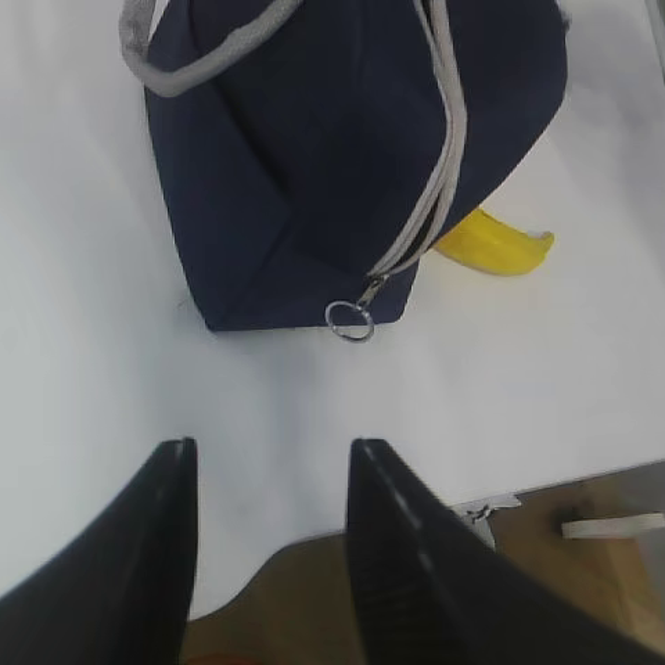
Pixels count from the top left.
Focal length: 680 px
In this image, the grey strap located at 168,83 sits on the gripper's left.
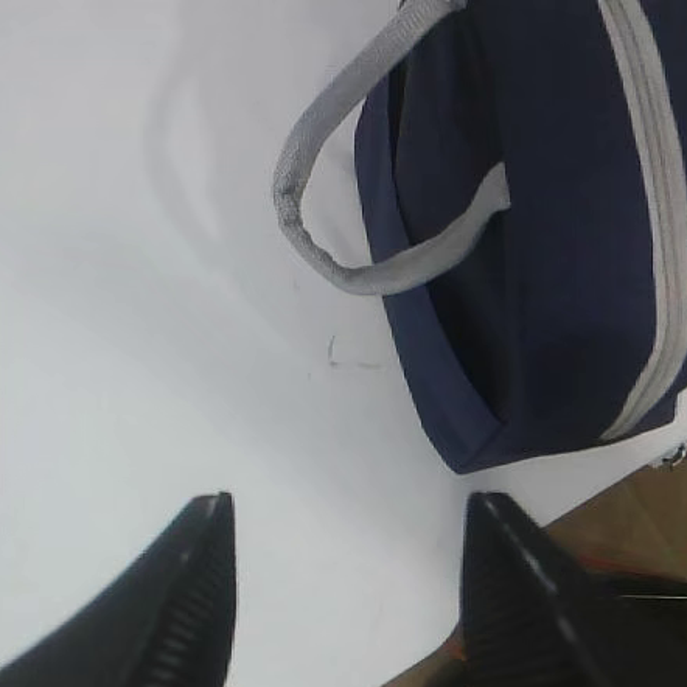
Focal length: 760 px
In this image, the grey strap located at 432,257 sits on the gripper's right.
